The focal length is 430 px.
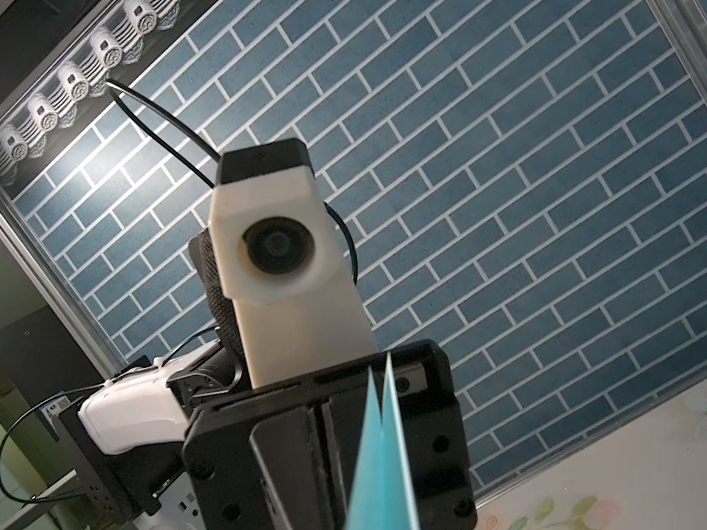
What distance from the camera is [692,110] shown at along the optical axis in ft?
1.901

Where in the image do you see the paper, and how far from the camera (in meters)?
(380, 523), 0.074 meters

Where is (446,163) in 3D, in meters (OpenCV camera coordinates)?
(0.141, -0.141, 0.632)

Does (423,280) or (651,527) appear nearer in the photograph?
(651,527)

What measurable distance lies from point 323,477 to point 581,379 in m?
0.666

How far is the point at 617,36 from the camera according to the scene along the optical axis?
0.574 meters

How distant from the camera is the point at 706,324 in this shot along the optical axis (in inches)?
24.84

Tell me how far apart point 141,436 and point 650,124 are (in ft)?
2.372

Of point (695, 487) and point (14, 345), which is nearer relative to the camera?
point (695, 487)

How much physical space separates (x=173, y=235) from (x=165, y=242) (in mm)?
19

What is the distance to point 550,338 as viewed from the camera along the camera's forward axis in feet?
2.174

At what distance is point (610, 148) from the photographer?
60.2cm

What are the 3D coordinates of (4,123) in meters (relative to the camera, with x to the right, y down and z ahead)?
(-0.568, -0.217, 0.725)

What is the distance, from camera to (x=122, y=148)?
0.699m

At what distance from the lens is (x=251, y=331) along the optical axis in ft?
0.531

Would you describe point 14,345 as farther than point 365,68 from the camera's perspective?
Yes

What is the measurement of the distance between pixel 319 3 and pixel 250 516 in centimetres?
62.9

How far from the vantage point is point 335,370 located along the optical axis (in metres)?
0.155
